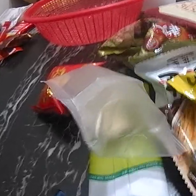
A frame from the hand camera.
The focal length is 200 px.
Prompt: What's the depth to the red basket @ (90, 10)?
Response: Roughly 18.7 centimeters

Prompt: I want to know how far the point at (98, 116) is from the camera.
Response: Roughly 9.8 centimeters

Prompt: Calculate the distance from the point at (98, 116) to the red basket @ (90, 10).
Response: Roughly 13.4 centimeters

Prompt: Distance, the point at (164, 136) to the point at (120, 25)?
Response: Roughly 16.3 centimeters

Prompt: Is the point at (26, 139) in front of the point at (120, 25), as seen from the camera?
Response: Yep

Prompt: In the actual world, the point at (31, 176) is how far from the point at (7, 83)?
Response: Roughly 14.4 centimeters

